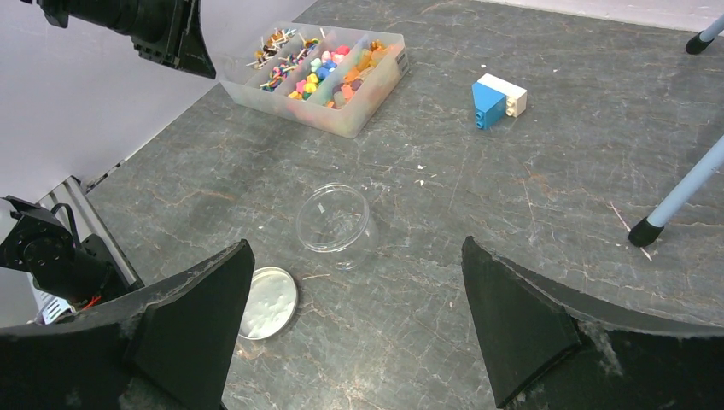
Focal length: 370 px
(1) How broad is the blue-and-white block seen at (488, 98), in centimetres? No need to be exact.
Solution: 4 centimetres
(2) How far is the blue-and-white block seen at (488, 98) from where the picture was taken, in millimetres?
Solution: 463 millimetres
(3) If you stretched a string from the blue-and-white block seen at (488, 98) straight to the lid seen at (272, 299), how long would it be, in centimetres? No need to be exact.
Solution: 36 centimetres
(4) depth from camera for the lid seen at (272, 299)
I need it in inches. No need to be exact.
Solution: 17 inches
